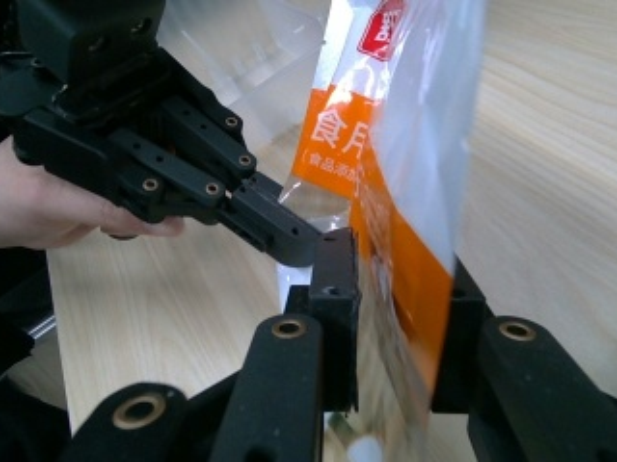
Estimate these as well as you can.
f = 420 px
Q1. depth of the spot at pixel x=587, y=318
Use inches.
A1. Looks like 7.0 inches.

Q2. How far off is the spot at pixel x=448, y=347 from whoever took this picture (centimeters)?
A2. The spot at pixel x=448, y=347 sits about 7.6 centimeters away.

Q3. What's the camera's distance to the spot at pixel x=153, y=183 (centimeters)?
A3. It's 16.7 centimeters away.

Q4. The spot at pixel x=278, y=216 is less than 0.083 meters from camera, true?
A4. no

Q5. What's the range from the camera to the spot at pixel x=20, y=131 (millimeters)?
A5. Close to 165 millimeters.

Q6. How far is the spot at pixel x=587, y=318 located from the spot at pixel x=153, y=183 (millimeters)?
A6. Around 193 millimeters, point to point.

